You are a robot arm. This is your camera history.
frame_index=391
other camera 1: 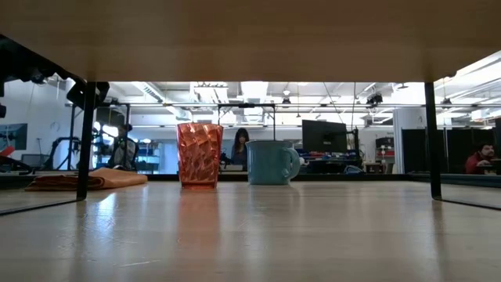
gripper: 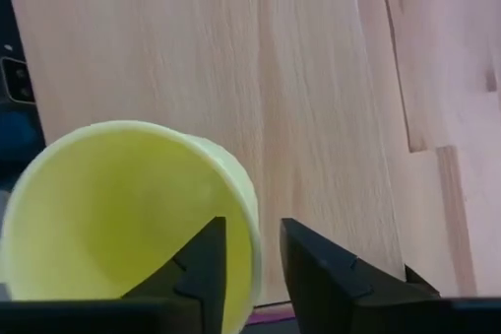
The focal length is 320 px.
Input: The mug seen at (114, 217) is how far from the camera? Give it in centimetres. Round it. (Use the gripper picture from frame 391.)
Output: Approximately 14cm.
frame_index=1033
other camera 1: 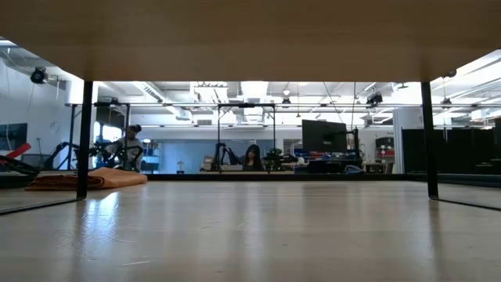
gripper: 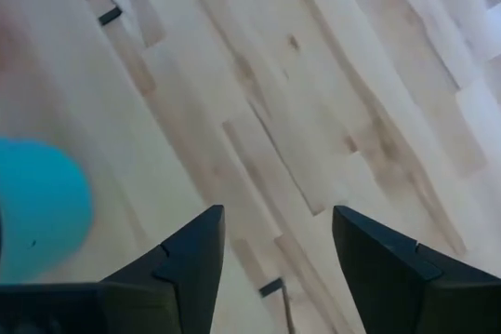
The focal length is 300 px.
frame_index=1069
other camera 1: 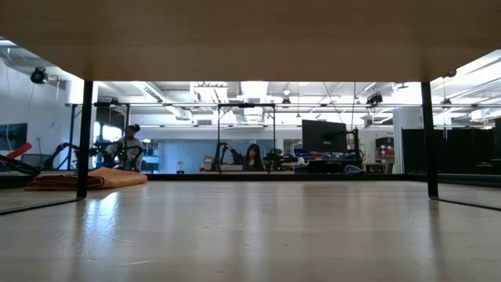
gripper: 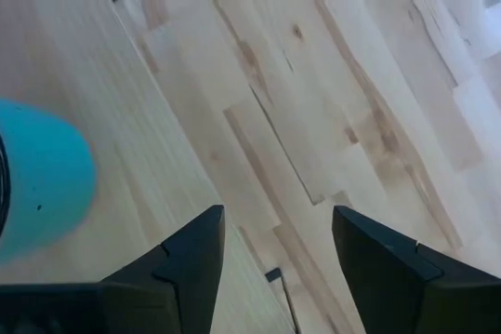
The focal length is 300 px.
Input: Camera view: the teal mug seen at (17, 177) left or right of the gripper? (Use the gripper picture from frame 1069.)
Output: Left.
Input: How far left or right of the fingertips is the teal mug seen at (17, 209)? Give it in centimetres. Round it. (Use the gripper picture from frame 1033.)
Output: Left: 13cm.
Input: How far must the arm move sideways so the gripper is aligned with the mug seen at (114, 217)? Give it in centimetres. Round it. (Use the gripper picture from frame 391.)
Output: Left: 6cm.
